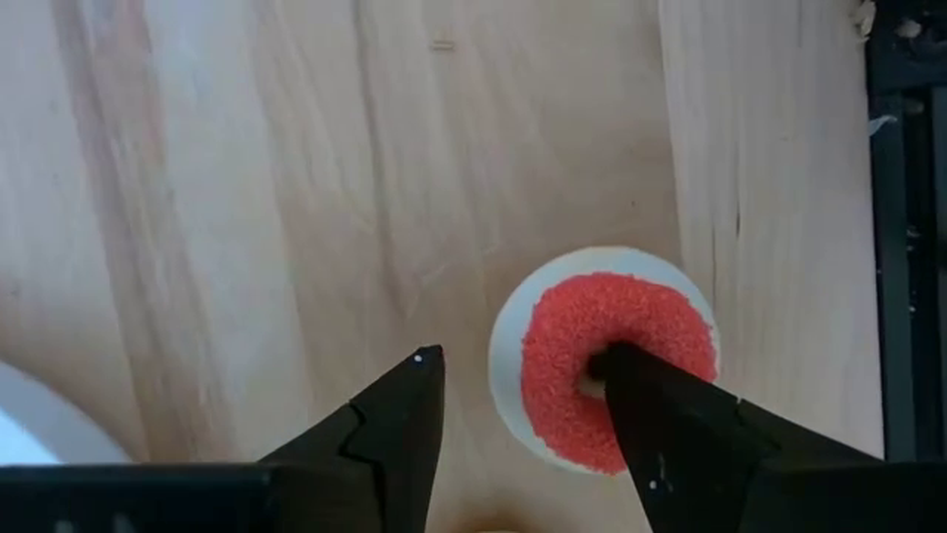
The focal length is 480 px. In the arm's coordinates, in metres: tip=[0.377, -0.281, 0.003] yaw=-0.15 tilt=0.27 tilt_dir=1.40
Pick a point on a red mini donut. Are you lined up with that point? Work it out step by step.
Red mini donut: at (602, 308)
Spot straight below the gripper: (521, 354)
Offset right in the picture: about 0.016 m
Offset up in the picture: about 0.012 m
Picture right, in the arm's axes = (cos(yaw), sin(yaw)) = (cos(-0.15), sin(-0.15)) = (0.989, -0.149)
Picture up, in the arm's axes = (-sin(yaw), cos(yaw)) = (0.149, 0.989)
Move = offset right * picture right + offset up * picture up = 0.016 * (0.989, -0.149) + 0.012 * (0.149, 0.989) = (0.018, 0.009) m
Target = tip + move = (0.377, -0.281) + (0.018, 0.009) = (0.395, -0.272) m
Length of the move = sqrt(0.018^2 + 0.009^2) = 0.02012 m
Lined up (within 0.02 m)? 0.02012 >= 0.02, so no
